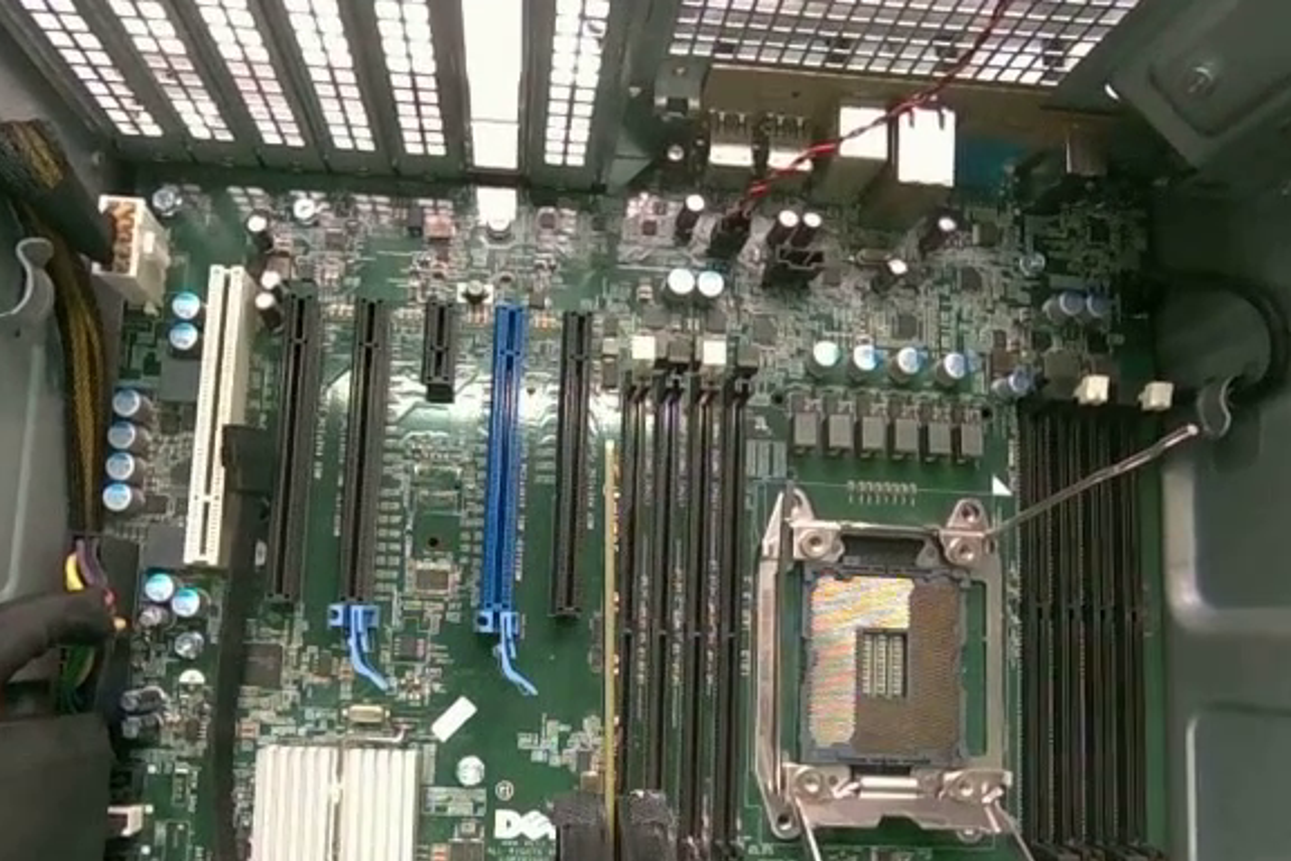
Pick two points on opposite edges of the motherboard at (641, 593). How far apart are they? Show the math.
Real size ≈ 30.1 cm
Edges: (142, 593), (1153, 593)
Size in pixels = 1153 - 142 = 1011 px
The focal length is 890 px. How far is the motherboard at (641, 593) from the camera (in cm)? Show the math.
Distance = focal length × real size / size in pixels = 890 × 30.1 / 1011 = 26.5 cm
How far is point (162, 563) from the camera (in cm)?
24.9
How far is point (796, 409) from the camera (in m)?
0.271
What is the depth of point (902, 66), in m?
0.241
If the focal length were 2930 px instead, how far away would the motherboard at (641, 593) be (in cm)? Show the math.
Distance = focal length × real size / size in pixels = 2930 × 30.1 / 1011 = 87.2 cm
